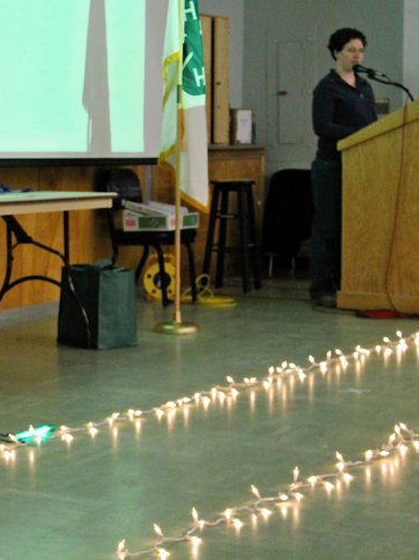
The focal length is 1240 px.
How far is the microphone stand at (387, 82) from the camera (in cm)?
660.0
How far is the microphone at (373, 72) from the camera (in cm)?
662.1
